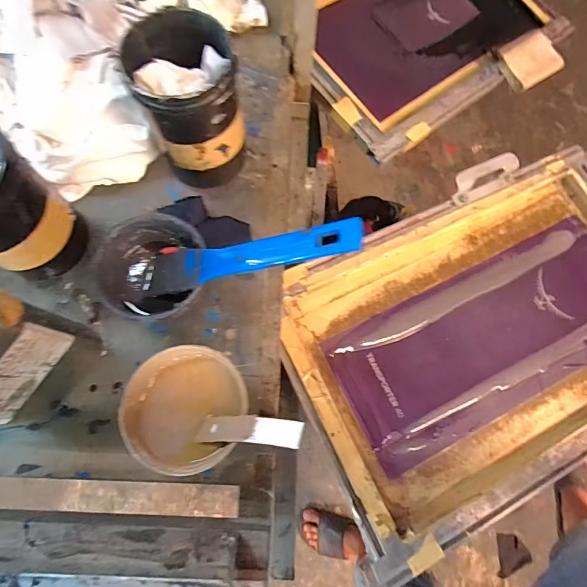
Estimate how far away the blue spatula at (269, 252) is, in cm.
37.6
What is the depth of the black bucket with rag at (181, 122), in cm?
43.9
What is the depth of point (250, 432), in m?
0.35
